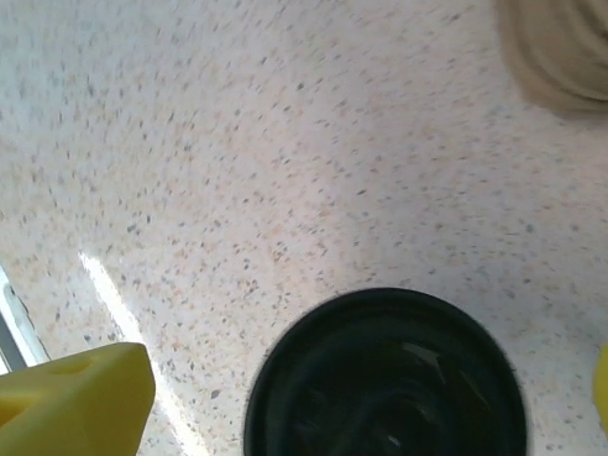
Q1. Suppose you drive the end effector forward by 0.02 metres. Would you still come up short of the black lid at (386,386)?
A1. yes

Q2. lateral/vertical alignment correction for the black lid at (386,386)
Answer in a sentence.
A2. Centering the claw on the black lid at (386,386) means moving it 0.005 metres to the right and 0.041 metres down.

